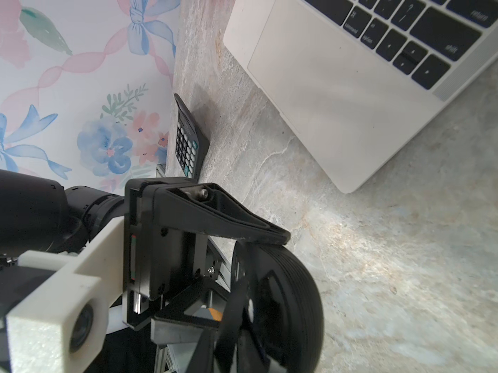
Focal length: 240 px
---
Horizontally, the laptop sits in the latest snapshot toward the right.
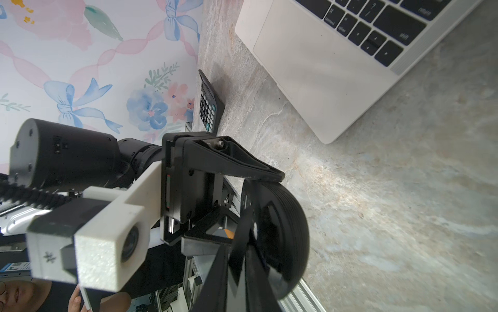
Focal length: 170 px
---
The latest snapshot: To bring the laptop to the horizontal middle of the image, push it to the left.
